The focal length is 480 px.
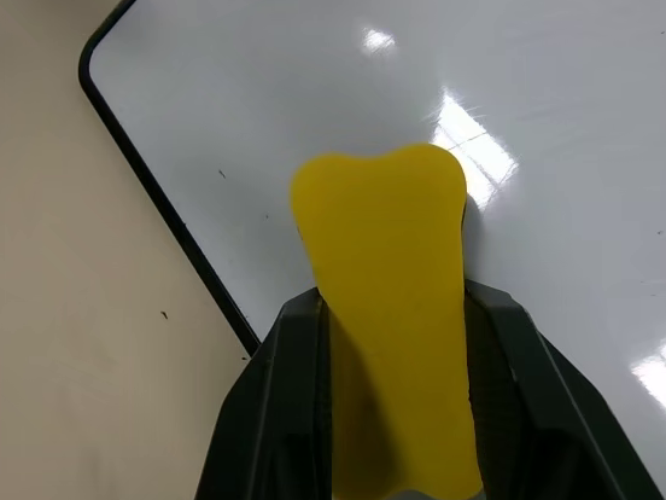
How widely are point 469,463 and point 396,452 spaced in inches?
0.53

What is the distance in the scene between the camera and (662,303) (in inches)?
3.70

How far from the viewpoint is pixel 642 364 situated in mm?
94

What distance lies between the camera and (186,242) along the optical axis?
0.414ft

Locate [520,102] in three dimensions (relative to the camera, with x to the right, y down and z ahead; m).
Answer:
(0.043, -0.034, 0.108)

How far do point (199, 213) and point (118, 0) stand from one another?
0.07 m

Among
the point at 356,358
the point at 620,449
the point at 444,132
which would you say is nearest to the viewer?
the point at 620,449

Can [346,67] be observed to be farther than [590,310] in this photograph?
Yes

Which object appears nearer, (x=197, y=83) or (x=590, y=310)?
(x=590, y=310)

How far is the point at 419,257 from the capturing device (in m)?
0.09

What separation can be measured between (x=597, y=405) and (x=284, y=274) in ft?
0.24

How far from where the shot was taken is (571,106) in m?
0.10

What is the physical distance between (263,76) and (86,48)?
0.06 meters

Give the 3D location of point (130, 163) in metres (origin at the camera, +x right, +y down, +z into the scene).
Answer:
(-0.057, -0.024, 0.135)

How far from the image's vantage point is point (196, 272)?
0.395 ft

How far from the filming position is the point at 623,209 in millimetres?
99

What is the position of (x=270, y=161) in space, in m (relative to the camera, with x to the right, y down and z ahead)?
(-0.016, -0.023, 0.124)

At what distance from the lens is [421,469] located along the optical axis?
0.09 metres

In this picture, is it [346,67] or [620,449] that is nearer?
[620,449]

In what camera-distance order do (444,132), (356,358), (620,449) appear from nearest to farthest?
(620,449)
(356,358)
(444,132)

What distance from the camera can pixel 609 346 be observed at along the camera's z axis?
0.315ft

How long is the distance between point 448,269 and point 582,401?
0.03 meters

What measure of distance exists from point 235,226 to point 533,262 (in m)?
0.07
